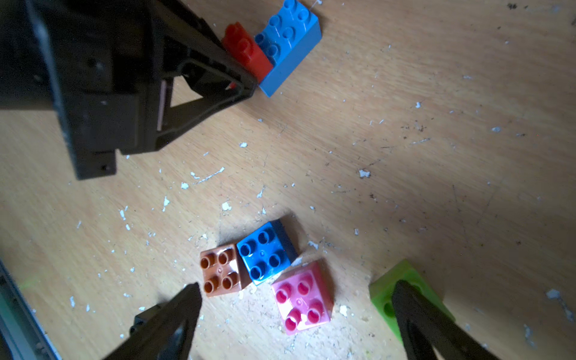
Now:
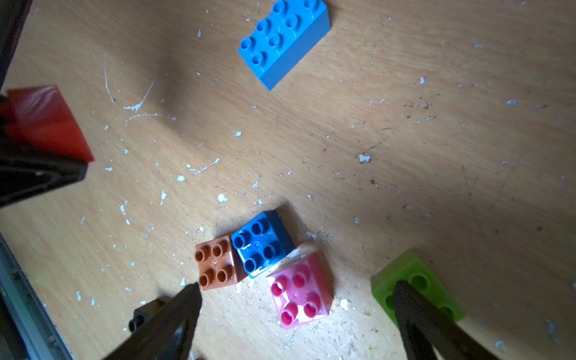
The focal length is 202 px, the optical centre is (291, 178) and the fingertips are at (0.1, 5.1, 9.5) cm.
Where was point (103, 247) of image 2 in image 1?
[101, 252]
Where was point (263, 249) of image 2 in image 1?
[269, 258]
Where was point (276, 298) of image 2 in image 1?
[280, 305]
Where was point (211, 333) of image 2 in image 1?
[213, 339]
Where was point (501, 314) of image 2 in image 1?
[485, 319]
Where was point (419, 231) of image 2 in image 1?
[414, 242]
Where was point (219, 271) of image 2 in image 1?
[224, 278]
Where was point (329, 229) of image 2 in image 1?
[331, 239]
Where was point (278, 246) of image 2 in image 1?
[282, 255]
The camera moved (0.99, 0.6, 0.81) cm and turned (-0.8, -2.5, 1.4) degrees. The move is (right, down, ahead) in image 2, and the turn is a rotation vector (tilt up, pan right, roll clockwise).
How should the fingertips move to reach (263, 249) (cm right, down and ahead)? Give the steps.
Match in image 1: (269, 258)
Lens distortion: small
Without the rotation = (269, 258) rotated by (0.8, 2.5, -1.4) degrees = (280, 255)
Parallax in x = 280 - 263 = 17 px
Pixels from centre = 280 - 291 = -11 px
Depth = (focal length × move right - pixels from centre × move ahead) / parallax = (202 × 0.99 - (-11) × 0.81) / 17 = (199.98 - (-8.91)) / 17 = 208.89 / 17 = 12.3 cm
Right of the camera ≈ -1.7 cm
Down from the camera ≈ 4.1 cm
Offset = (right, down, depth) - fingertips = (-1.7, 4.1, 12.3) - (0.1, 5.1, 9.5) = (-1.8, -1.0, 2.8) cm
Between the fingers? no
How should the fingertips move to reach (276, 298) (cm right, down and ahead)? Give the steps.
Match in image 1: (280, 305)
Lens distortion: small
Without the rotation = (280, 305) rotated by (0.8, 2.5, -1.4) degrees = (292, 301)
Parallax in x = 292 - 276 = 16 px
Pixels from centre = 292 - 291 = 1 px
Depth = (focal length × move right - pixels from centre × move ahead) / parallax = (202 × 0.99 - 1 × 0.81) / 16 = (199.98 - 0.81) / 16 = 199.17 / 16 = 12.4 cm
Right of the camera ≈ -0.9 cm
Down from the camera ≈ 6.9 cm
Offset = (right, down, depth) - fingertips = (-0.9, 6.9, 12.4) - (0.1, 5.1, 9.5) = (-1.0, 1.8, 2.9) cm
Between the fingers? no
